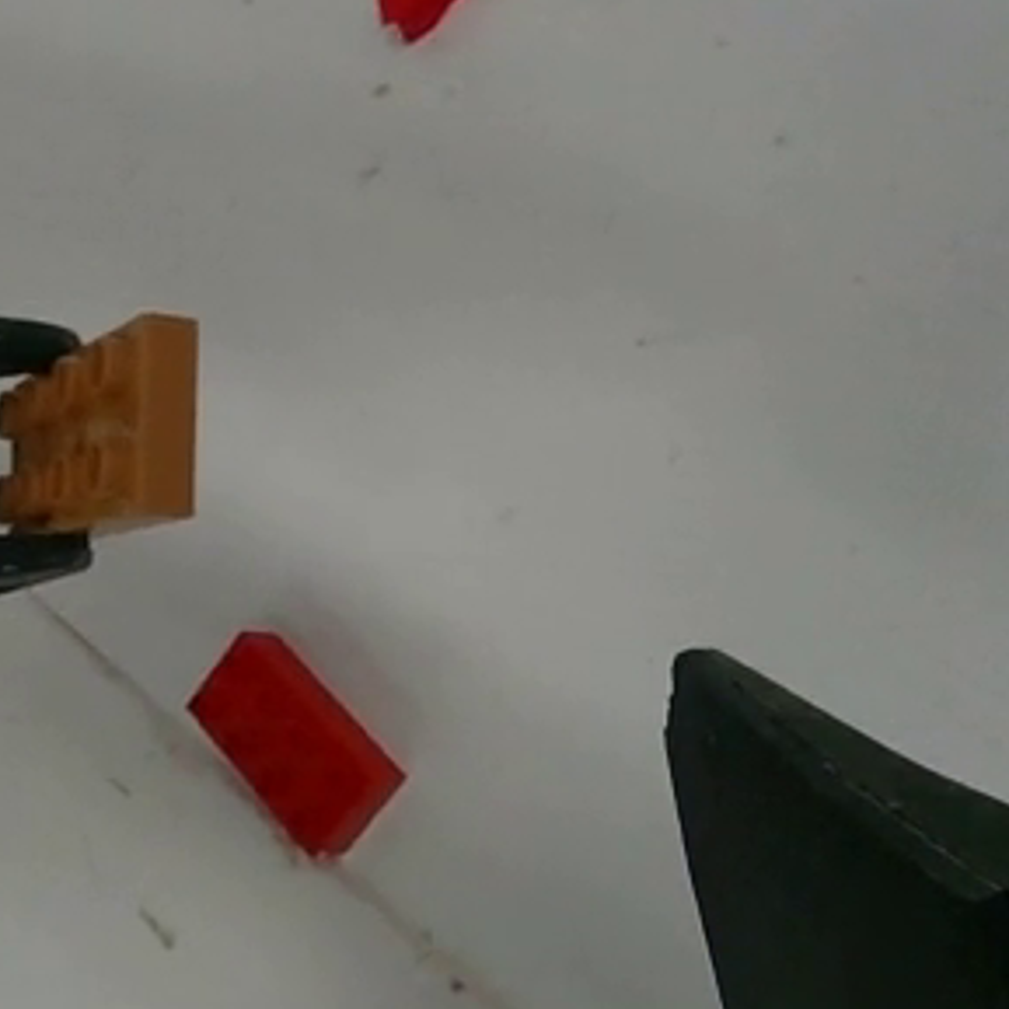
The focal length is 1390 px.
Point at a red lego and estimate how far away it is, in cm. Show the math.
Location: (284, 727)
Opposite edges: (219, 663), (363, 824)
Size in the image = √((363 − 219)² + (824 − 663)²) = 216 px
True size ≈ 6.5 cm
Distance = focal length × true size / size in the image = 1390 × 6.5 / 216 = 41.8 cm
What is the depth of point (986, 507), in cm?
32.4
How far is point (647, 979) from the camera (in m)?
0.354
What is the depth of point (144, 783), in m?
0.450
